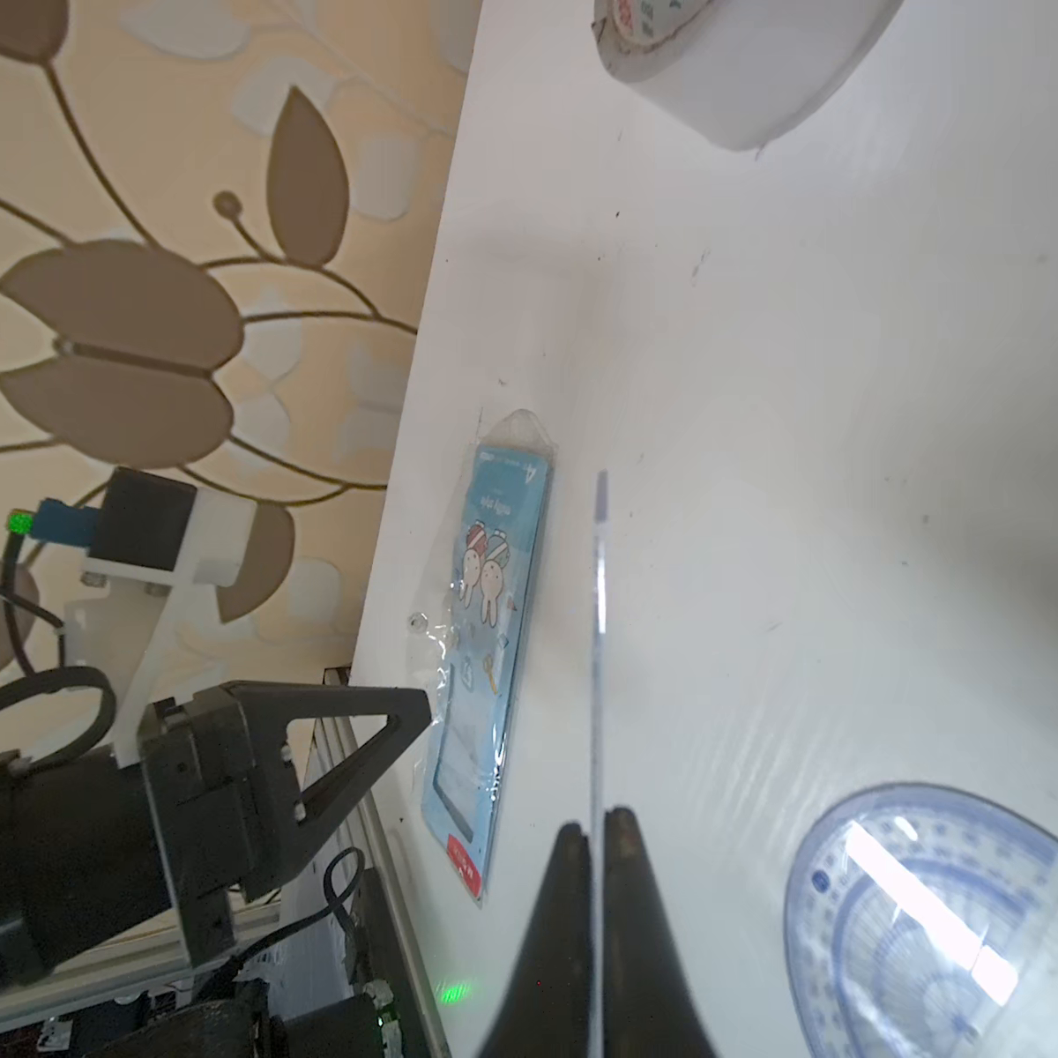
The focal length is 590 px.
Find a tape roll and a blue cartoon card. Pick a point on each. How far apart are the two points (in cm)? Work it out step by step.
Tape roll: at (738, 63), depth ≈ 16.8 cm
Blue cartoon card: at (509, 475), depth ≈ 31.1 cm
Offset in the image plane ≈ 12.9 cm
Depth offset = 31.1 - 16.8 = 14.3 cm
Total distance = √(offset in the image plane² + depth offset²) = √(12.9² + 14.3²) = 19.3 cm
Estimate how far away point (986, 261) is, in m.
0.14
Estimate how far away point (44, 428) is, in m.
0.42
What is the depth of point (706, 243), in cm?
21.3
